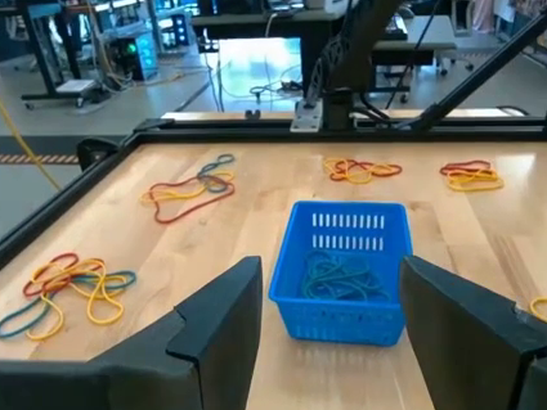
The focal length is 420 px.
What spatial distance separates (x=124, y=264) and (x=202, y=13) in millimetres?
1067

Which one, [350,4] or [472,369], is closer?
[472,369]

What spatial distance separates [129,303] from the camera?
407mm

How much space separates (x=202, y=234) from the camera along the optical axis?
504 mm

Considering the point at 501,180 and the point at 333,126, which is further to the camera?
the point at 333,126

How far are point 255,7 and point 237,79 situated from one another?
2.835 metres

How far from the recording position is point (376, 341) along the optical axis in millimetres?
330

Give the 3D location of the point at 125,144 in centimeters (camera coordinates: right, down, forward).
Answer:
(-25.6, -10.5, 73.7)

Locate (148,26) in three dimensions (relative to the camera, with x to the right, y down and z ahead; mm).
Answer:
(-1515, -2181, 5159)

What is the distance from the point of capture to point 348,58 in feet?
1.980

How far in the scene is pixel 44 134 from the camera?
3437 mm

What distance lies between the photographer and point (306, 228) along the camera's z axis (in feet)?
1.444

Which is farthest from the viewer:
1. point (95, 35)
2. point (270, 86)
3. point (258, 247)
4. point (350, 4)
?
point (95, 35)

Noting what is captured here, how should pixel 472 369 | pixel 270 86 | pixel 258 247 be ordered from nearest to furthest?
pixel 472 369, pixel 258 247, pixel 270 86

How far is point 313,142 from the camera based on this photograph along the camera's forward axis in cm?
72.9

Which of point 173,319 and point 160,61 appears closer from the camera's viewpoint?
point 173,319

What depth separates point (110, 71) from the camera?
447.1 centimetres

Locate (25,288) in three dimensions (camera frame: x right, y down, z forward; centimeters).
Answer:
(-25.5, 8.6, 43.6)

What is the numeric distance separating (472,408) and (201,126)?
773 millimetres

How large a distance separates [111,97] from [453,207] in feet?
14.224

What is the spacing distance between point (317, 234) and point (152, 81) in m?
4.757

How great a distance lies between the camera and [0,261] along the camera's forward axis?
47.7 centimetres

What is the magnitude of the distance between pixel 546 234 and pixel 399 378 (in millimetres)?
270
